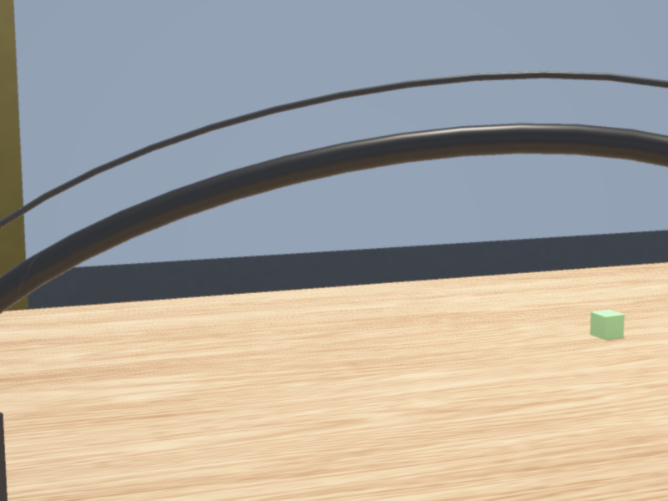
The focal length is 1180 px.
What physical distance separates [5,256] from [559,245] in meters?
3.45

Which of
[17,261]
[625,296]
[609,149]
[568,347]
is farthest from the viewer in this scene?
[17,261]

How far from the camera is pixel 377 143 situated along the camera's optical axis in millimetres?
484

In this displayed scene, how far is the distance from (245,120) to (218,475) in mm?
189

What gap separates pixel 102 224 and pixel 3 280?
47 millimetres

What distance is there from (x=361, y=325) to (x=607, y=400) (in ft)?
0.80

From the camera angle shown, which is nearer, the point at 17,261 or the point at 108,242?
the point at 108,242

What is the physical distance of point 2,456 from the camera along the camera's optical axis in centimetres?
53.7

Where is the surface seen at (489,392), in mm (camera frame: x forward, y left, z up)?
(746, -98, -89)

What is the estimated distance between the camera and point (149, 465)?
618 millimetres

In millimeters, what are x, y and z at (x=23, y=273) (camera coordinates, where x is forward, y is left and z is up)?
(486, 128, -9)

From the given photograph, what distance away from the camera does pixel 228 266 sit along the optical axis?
4905 mm

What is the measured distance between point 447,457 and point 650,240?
5124 mm

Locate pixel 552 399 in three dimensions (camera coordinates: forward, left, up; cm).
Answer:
(73.0, -13.5, -9.2)

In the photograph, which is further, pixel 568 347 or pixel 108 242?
pixel 568 347

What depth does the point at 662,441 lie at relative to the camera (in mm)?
654

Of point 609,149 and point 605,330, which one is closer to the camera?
point 609,149

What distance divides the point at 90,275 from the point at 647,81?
438.7 centimetres

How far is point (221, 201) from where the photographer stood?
19.25 inches

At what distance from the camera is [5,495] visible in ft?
1.78

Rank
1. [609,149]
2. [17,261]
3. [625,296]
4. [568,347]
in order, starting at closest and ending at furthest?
[609,149], [568,347], [625,296], [17,261]

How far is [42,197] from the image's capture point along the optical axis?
0.54 meters

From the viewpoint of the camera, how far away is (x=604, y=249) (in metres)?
5.31
